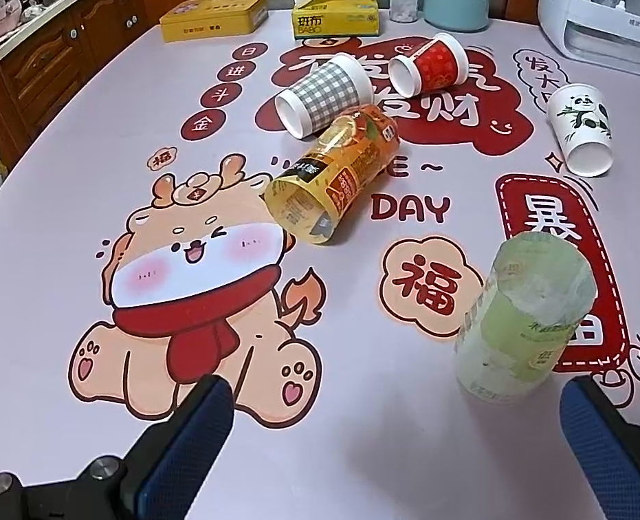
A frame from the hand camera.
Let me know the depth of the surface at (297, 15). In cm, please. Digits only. 56.8
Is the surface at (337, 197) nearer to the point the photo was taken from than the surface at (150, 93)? Yep.
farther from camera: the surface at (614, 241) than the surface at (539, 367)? Yep.
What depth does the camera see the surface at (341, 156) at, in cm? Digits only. 32.3
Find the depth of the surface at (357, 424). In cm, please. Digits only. 25.3
